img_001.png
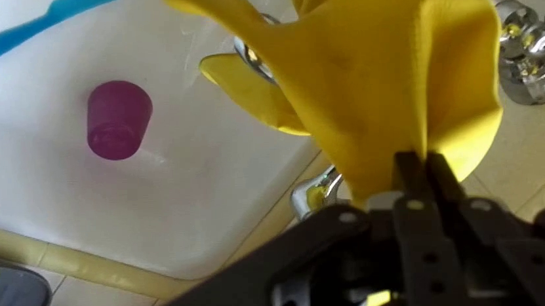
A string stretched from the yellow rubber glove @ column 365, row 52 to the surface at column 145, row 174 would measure 56.2 centimetres.
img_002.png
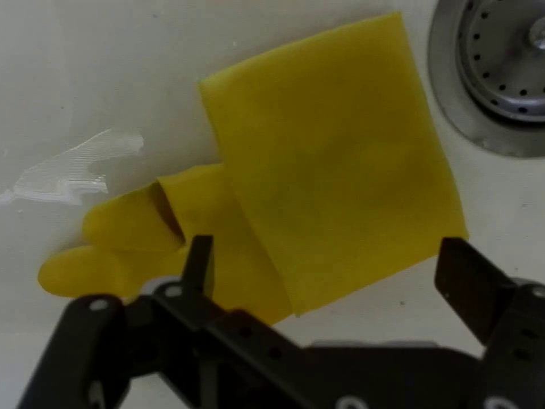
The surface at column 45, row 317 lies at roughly 23.6 centimetres from the camera.
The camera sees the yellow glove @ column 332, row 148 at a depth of 18.2 centimetres.
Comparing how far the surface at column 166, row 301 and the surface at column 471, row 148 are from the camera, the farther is the surface at column 471, row 148.
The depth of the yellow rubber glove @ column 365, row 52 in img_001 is 17.2 centimetres.
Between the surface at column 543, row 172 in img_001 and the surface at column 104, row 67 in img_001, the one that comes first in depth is the surface at column 543, row 172 in img_001.
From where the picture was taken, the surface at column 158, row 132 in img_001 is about 68.4 centimetres away.
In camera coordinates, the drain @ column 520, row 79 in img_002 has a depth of 20.9 centimetres.
